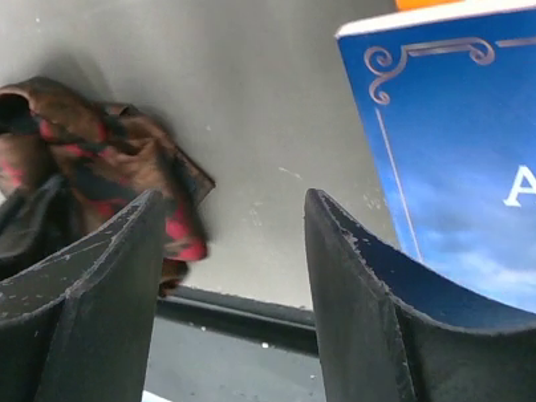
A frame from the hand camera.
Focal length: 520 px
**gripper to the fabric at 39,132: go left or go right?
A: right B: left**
B

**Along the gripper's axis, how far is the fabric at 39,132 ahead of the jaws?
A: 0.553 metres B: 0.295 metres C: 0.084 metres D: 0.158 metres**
C

